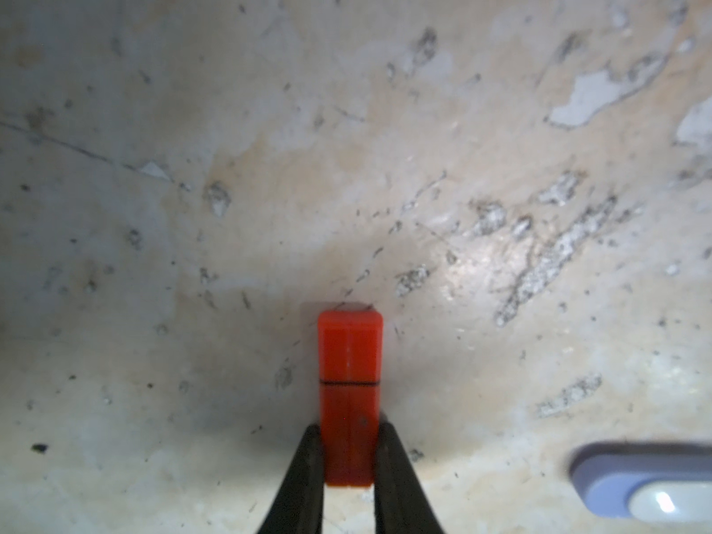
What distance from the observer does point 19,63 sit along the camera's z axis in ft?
0.21

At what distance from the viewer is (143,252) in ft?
0.26

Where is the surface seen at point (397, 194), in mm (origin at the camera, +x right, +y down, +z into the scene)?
(10, -16, 72)

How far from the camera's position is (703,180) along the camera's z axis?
6.8cm

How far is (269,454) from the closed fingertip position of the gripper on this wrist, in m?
0.03

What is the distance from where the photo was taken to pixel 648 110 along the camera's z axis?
0.06m

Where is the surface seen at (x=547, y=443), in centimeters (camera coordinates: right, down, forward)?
(6.1, 5.3, 9.4)

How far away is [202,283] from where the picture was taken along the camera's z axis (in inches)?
3.16

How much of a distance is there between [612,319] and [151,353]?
0.425ft

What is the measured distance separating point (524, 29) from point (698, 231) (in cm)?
6.3

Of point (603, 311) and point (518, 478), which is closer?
point (603, 311)

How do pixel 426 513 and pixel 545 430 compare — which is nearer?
pixel 426 513

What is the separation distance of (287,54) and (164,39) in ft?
0.09

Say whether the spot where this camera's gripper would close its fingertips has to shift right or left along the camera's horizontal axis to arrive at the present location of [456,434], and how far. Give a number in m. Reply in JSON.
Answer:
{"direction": "right", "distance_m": 0.030}

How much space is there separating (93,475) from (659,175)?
18.6 centimetres

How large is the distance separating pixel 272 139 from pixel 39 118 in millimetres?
53

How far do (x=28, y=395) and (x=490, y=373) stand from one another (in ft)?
0.46

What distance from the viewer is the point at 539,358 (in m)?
0.09

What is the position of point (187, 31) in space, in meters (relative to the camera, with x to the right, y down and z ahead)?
(-0.035, -0.046, 0.063)

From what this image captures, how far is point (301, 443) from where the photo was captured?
8.1cm

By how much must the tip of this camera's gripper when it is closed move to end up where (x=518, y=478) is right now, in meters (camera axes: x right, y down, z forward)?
(0.053, 0.016, 0.004)

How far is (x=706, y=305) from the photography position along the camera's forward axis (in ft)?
0.26

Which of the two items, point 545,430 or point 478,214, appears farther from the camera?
point 545,430

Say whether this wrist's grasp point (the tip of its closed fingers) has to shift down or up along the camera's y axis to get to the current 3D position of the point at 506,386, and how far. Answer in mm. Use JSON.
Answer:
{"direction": "up", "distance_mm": 17}

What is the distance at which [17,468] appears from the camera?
10.3 cm
